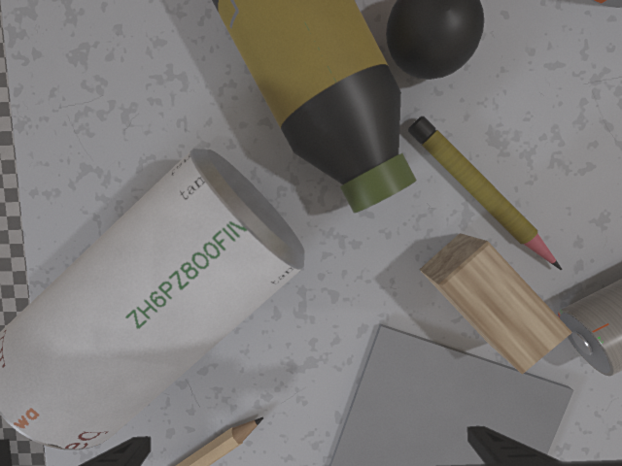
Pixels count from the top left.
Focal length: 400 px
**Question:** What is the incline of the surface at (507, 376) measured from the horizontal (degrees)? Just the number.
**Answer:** 0

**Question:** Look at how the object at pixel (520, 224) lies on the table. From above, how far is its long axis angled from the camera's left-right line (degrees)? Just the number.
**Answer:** 44

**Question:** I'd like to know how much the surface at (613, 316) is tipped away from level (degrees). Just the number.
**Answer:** 44

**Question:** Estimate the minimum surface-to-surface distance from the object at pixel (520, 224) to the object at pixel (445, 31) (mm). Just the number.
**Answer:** 16

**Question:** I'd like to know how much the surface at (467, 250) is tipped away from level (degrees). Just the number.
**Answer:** 89

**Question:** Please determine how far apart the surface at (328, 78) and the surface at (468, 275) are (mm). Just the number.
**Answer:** 95

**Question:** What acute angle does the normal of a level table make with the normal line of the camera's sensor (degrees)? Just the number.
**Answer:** 6

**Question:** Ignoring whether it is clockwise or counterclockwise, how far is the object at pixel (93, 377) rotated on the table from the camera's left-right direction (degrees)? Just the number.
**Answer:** 42

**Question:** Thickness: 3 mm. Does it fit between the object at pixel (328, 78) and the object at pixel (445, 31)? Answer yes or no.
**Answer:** Yes

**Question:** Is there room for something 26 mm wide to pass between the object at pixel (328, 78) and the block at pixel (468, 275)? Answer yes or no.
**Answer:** Yes

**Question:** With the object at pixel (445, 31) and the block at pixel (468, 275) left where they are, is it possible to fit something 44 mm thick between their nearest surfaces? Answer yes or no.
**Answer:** Yes

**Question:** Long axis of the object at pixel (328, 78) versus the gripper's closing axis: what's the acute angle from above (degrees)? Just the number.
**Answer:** 63

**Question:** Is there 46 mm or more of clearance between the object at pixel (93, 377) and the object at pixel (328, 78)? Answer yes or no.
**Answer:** No

